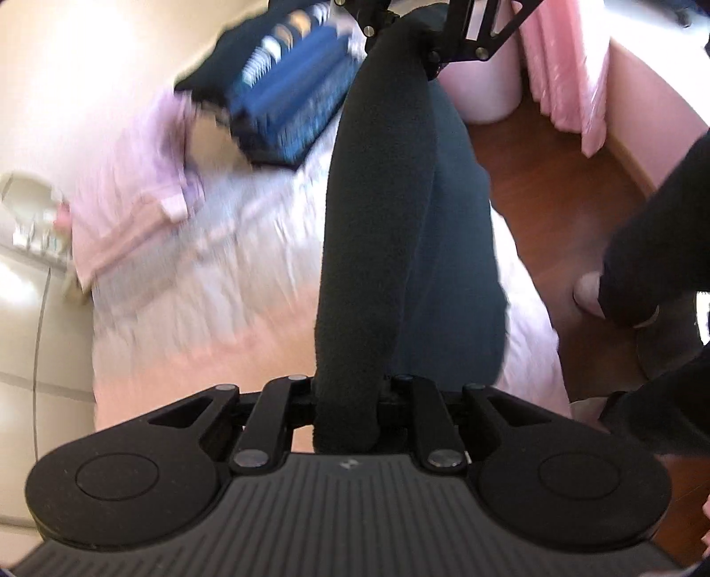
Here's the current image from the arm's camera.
From the spot at pixel <374, 412>, how far is the spot at pixel <587, 84> (centimetres)? A rough figure will do. Answer in JSON.
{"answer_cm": 123}
What distance separates the spot at pixel <82, 137> from the camera (centimetres)? A rough figure will do. Answer in JSON.
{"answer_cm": 98}
Find how much deeper the spot at pixel <587, 84> is than the spot at pixel <374, 412> in this image. Report lengths in centimetres. A rough figure will do. Answer in JSON.
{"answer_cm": 64}
Any idea how far the spot at pixel <467, 96> is from the spot at pixel <524, 112> (centimetres)? A rough figure will do. Answer in JSON.
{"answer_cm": 32}
Would you say the spot at pixel <505, 195> sits under 150 cm away from the camera? Answer in JSON.
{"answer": true}
Camera distance of the spot at pixel <467, 96> (centimetres)? A rough figure will do. Answer in JSON.
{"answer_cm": 105}
